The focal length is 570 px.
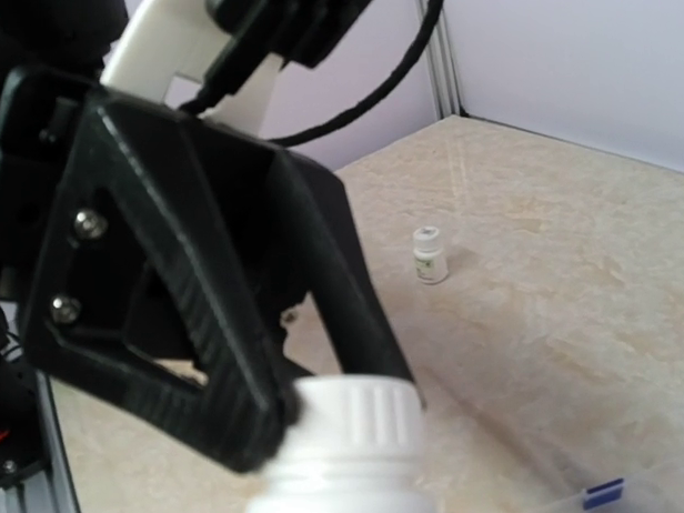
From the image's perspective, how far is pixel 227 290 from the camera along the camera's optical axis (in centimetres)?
9.4

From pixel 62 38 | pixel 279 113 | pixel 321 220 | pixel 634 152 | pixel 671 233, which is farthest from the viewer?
pixel 279 113

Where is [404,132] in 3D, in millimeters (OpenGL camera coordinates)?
(108, 212, -957)

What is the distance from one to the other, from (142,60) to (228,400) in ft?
0.322

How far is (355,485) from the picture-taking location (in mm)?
79

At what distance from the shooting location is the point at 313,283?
128 millimetres

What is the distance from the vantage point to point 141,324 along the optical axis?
14.3 centimetres

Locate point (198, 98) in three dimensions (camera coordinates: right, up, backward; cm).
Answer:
(-4.0, 4.4, -15.0)

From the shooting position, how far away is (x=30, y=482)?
1.439 ft

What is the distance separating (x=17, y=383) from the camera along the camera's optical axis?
1.693 ft

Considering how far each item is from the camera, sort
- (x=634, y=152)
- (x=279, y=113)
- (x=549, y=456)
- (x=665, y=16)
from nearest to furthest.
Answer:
(x=549, y=456) → (x=665, y=16) → (x=634, y=152) → (x=279, y=113)

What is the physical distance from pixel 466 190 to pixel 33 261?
2.004ft

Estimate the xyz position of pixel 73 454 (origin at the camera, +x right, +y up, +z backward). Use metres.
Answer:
(-0.239, -0.177, -0.461)

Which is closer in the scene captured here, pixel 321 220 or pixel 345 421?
pixel 345 421

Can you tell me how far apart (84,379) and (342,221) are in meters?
0.070

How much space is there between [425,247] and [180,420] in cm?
44.8

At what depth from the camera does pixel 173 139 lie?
0.117 metres

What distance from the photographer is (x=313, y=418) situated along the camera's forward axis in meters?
0.082

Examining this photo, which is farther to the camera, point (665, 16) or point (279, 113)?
point (279, 113)

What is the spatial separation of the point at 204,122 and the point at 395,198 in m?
0.583

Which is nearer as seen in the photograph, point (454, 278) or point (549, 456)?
point (549, 456)

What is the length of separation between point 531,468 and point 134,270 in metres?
0.317

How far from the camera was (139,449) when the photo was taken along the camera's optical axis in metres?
0.451
